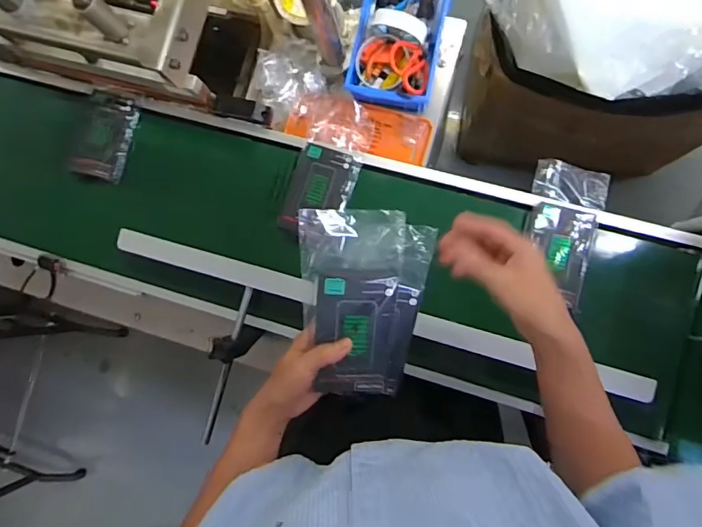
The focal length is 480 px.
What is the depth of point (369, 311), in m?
0.46
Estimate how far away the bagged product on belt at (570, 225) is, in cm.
68.1
